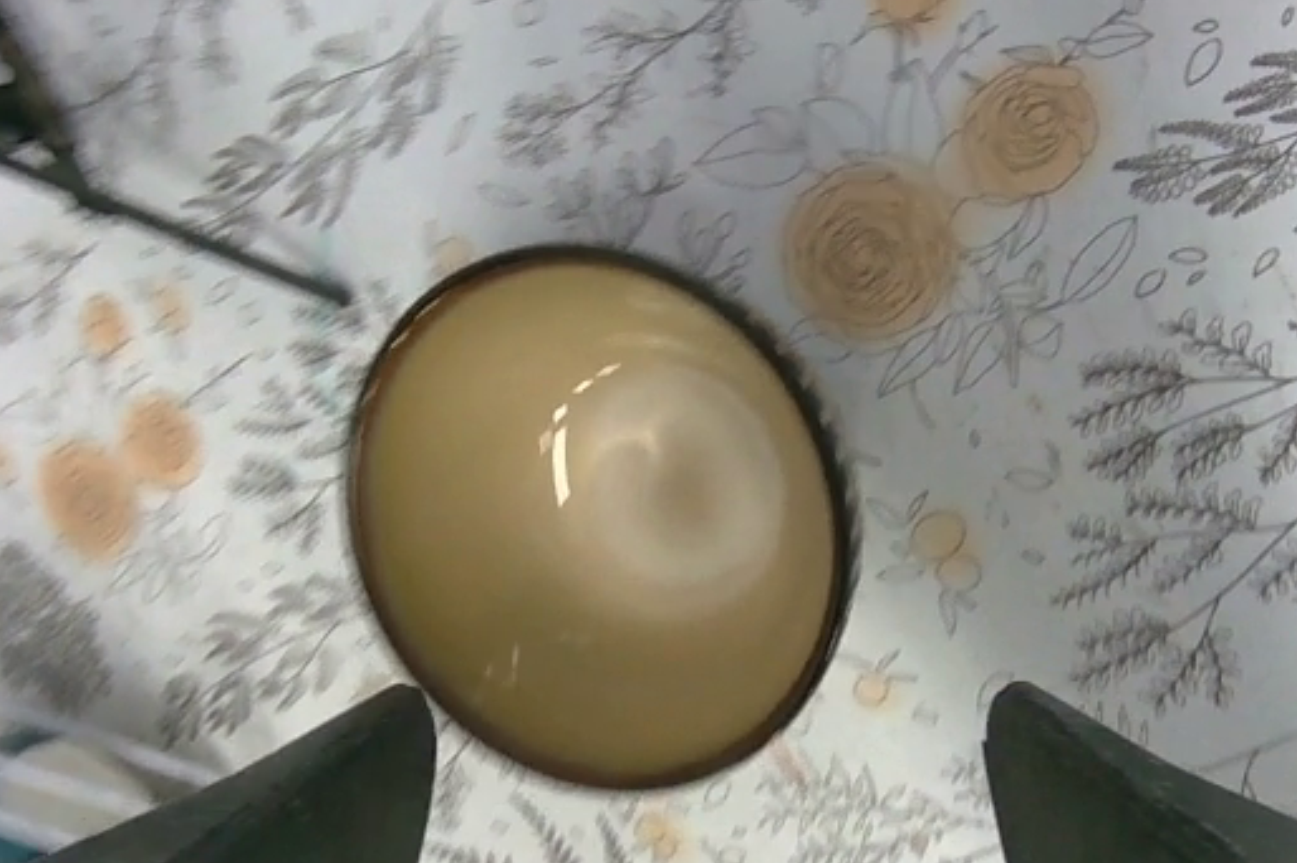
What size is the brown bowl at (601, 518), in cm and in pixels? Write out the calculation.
Physical span ~ 11.1 cm
Opposite edges: (601, 248), (601, 788)
Span in pixels = 788 - 248 = 540 px
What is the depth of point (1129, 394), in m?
0.230
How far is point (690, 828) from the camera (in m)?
0.298
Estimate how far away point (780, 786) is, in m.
0.284
